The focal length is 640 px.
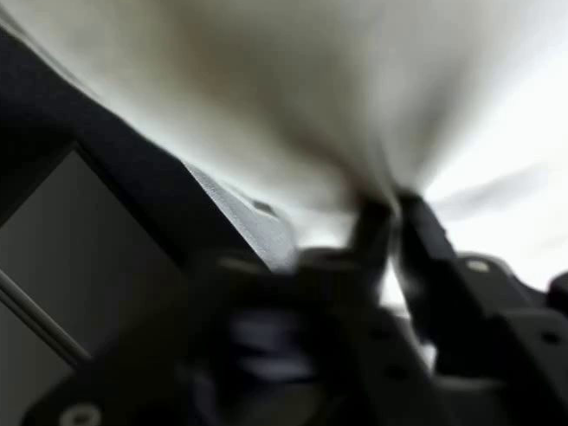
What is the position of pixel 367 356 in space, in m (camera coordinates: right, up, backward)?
(0.012, -0.021, -0.094)

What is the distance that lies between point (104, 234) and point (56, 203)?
11.3cm

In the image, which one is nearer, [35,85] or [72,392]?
[72,392]

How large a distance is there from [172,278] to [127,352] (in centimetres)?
118.9

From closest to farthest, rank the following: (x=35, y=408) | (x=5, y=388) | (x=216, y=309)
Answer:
(x=35, y=408)
(x=216, y=309)
(x=5, y=388)

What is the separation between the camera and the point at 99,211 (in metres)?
1.121

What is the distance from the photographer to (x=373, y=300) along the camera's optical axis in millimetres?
118

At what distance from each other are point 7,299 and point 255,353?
89.2cm

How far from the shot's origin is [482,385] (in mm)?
100

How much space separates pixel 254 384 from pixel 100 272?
40.10 inches

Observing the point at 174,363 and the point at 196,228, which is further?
the point at 196,228

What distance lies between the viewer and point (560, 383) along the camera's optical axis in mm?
90

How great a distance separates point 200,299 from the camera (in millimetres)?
113

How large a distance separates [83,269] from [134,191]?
201mm

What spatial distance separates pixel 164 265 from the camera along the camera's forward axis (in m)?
1.252

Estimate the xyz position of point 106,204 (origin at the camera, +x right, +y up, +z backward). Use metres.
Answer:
(-0.322, 0.015, -1.139)

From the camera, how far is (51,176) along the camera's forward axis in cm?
102.9

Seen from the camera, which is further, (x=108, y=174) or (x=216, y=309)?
(x=108, y=174)

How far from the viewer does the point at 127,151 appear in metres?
1.133

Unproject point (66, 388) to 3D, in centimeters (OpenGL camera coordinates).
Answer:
(-3.1, -2.5, -9.1)

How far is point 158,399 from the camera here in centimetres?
9.0

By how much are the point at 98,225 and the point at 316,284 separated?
1.042 metres

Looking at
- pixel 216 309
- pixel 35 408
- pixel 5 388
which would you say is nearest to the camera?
pixel 35 408
